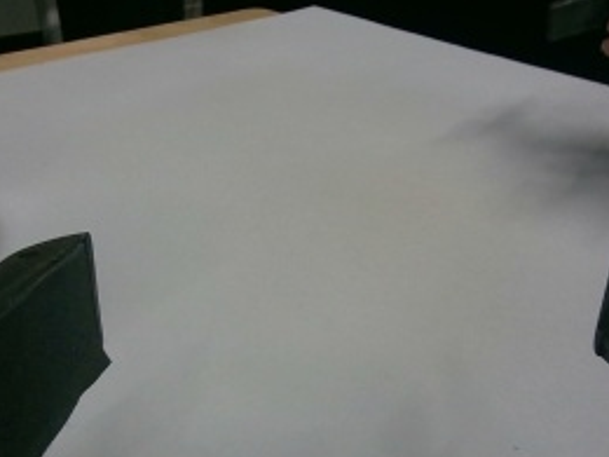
Prompt: Please report the distance between the lens and the point at column 8, row 172. Give it in metres. Leave out the unit.
Response: 0.291

Prompt: Find which of the point at column 26, row 333 and the point at column 242, row 390 lies farther from the camera.
Response: point at column 242, row 390

Prompt: How much distance separates the camera from the point at column 216, row 364 in metres? Leave out the unit.
Response: 0.197

Prompt: What is the depth value of the point at column 50, row 315 in metres? Leave out the unit.
Response: 0.075

Prompt: Say how far the point at column 26, row 333 is from the point at column 8, row 172. Give it in metres. Leave out the unit.
Response: 0.262

